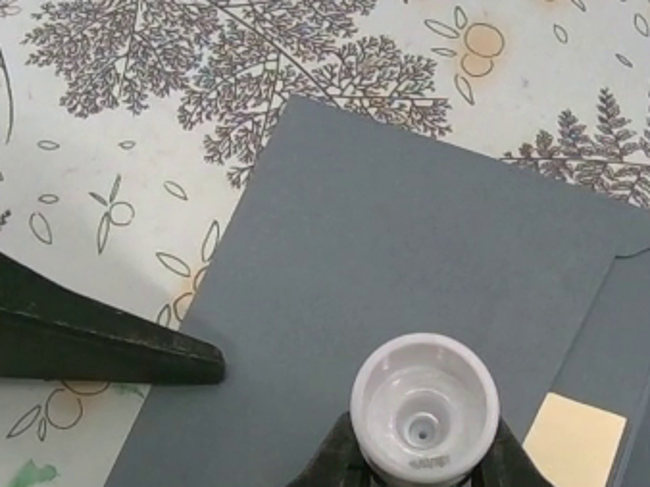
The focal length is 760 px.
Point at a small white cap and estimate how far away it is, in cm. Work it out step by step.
Pixel: (425, 405)
Edges: (350, 411), (499, 411)
Span in the image = 499 − 350 = 149 px
Physical span ≈ 1.9 cm
Distance from the camera = focal length × physical span / span in the image = 760 × 1.9 / 149 = 9.7 cm
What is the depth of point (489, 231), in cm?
18.6
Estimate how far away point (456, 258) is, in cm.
18.5
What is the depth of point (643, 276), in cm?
18.2
